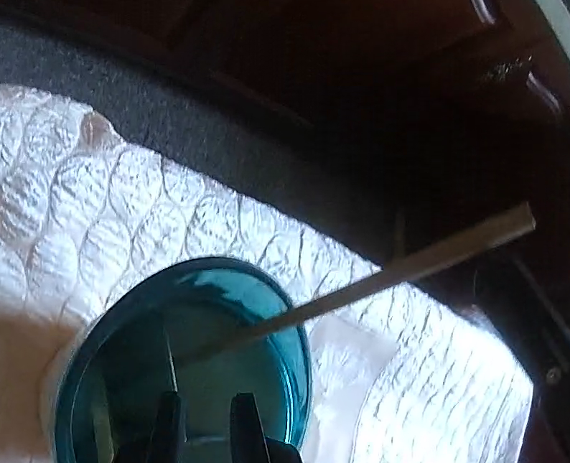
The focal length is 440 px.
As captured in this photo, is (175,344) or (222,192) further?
(222,192)

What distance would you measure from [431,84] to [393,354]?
67.7 centimetres

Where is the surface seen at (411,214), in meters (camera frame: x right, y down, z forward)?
(0.399, -0.062, 1.359)

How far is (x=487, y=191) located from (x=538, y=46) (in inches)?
20.92

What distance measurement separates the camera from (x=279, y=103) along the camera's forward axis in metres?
1.004

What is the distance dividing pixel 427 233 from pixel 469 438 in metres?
0.859

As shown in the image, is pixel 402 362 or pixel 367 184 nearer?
pixel 402 362

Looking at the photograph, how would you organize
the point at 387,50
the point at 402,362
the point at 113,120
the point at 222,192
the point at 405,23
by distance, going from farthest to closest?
the point at 113,120 → the point at 387,50 → the point at 405,23 → the point at 402,362 → the point at 222,192

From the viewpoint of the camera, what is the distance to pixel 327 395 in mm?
363

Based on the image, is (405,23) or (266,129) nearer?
(405,23)

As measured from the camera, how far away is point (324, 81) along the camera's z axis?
922 millimetres

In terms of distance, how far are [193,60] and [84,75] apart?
0.242 metres

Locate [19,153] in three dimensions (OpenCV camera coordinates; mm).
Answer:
(-137, -46, 203)

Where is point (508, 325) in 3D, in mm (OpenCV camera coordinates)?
(71, 26, 124)

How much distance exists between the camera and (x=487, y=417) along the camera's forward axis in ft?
1.725

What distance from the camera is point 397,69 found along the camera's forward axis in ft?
2.796

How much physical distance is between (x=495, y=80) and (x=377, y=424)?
0.746 metres

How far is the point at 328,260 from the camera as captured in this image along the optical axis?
0.331m

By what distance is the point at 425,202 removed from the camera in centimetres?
130.9

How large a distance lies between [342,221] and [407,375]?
87.6 centimetres

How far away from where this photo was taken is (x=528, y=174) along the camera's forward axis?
106.4 centimetres

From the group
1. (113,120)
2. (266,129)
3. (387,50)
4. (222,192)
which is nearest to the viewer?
(222,192)

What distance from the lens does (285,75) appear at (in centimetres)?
91.8
